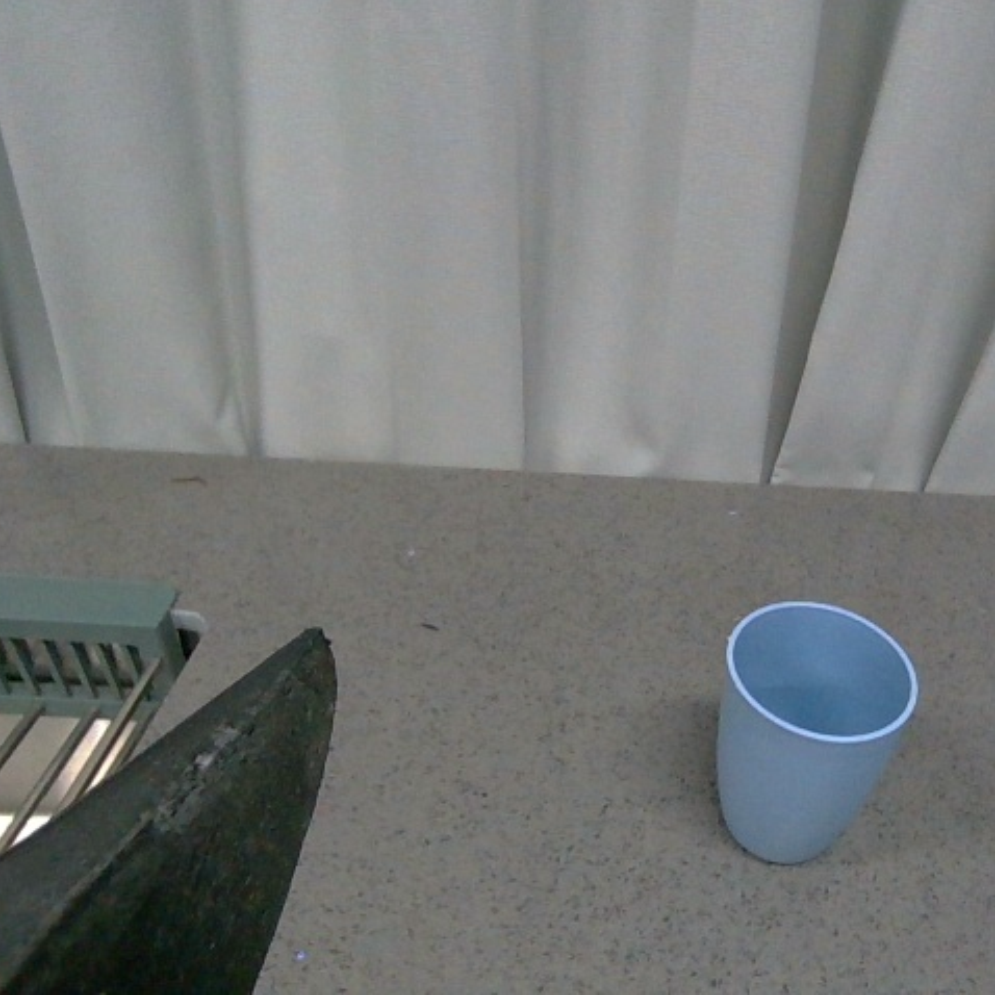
What would you say the width of the cup is? Reply in plain English.
The cup is roughly 3 inches across.
Need to know how long the cup is before moving on. Reply in plain English.
The maximum extent of the cup is roughly 5 inches.
What's farther from the viewpoint: the cup or the green slatted rack? Reply in plain English.
Of the cup and the green slatted rack, the more distant from the viewpoint is the green slatted rack.
Kindly provide the distance between the cup located at (808, 756) and the green slatted rack located at (38, 644). Reply in plain English.
A straight line from the cup to the green slatted rack would be 18 inches long.
